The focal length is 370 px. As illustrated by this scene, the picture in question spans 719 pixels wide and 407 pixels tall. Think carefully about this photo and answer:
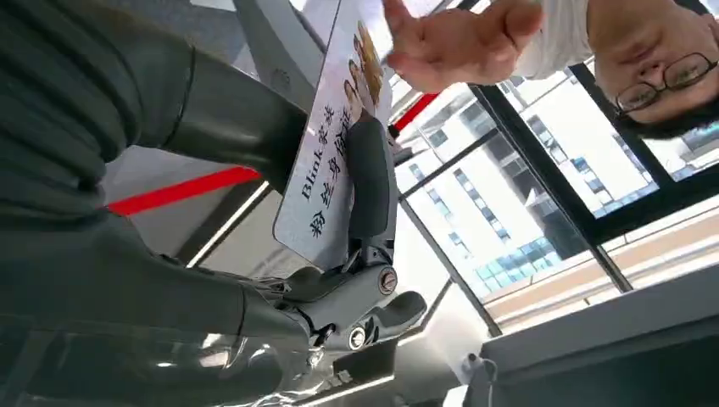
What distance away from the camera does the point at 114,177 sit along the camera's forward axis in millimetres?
2169

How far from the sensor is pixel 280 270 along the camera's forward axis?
361.3 centimetres

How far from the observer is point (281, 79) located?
1343mm
